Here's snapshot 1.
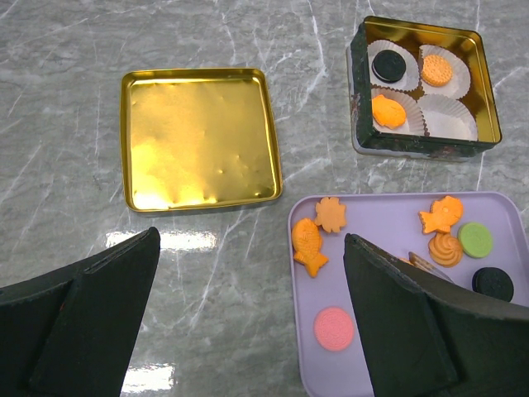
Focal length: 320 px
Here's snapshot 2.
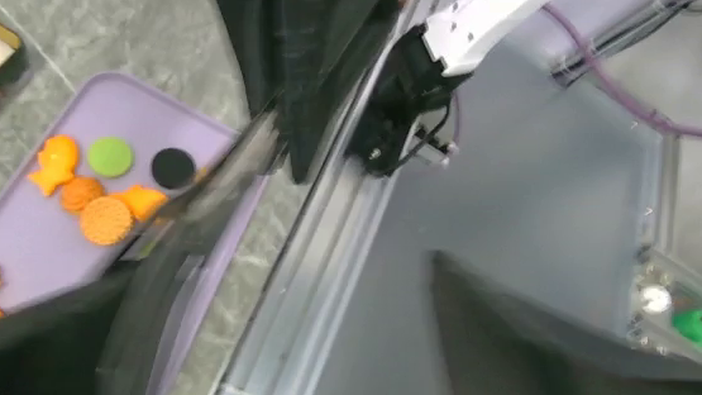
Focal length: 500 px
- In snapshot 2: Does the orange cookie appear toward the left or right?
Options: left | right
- left
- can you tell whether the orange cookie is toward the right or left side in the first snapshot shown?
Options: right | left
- right
